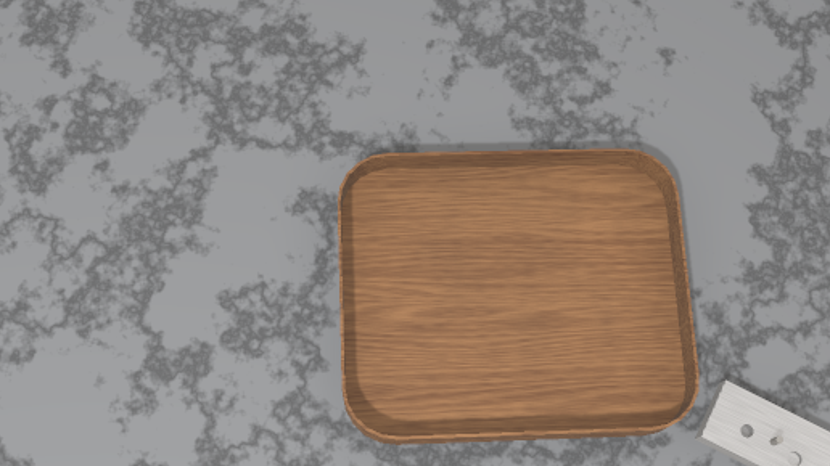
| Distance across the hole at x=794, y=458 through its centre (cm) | 0.9 cm |
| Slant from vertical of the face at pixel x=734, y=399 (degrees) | 90° |
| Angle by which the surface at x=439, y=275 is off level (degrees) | 0° |
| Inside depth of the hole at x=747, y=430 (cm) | 0.7 cm |
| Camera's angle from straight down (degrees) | 19° |
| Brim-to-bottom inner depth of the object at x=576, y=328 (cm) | 2.1 cm |
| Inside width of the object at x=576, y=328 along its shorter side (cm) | 16.7 cm |
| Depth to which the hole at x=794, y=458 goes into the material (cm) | 0.4 cm |
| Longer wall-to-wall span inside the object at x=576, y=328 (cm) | 19.9 cm |
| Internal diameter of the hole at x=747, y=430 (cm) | 0.8 cm |
